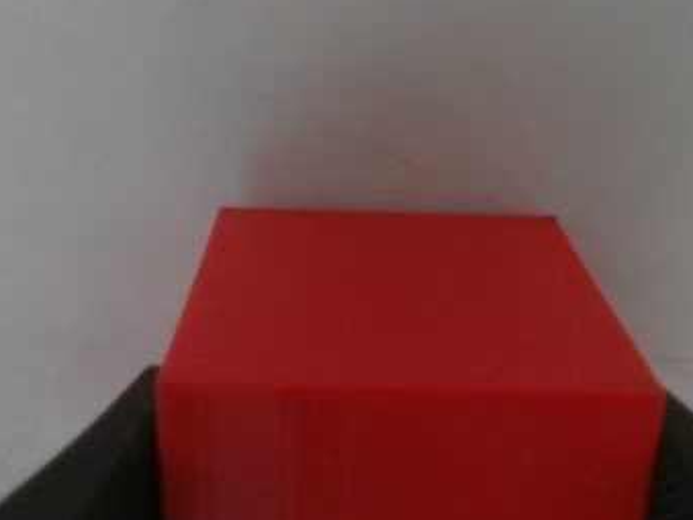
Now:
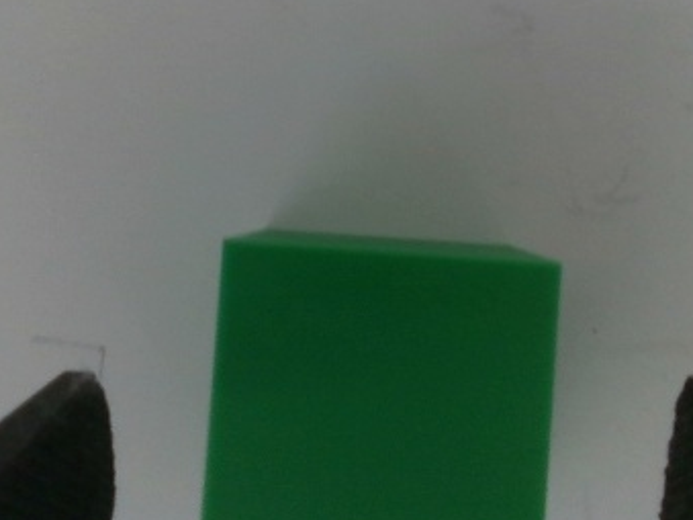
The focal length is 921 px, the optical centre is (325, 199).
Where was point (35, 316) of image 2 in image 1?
out of view
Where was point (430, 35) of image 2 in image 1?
out of view
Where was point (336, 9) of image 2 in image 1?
out of view
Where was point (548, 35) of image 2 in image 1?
out of view
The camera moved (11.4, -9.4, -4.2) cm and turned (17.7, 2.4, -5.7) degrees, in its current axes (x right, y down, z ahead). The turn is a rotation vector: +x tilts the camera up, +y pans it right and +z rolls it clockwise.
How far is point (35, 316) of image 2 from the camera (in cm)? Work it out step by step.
In image 1: out of view, so can't triangulate
Depth ≈ 18.0 cm
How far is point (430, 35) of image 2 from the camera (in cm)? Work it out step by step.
In image 1: out of view, so can't triangulate
Depth ≈ 18.0 cm
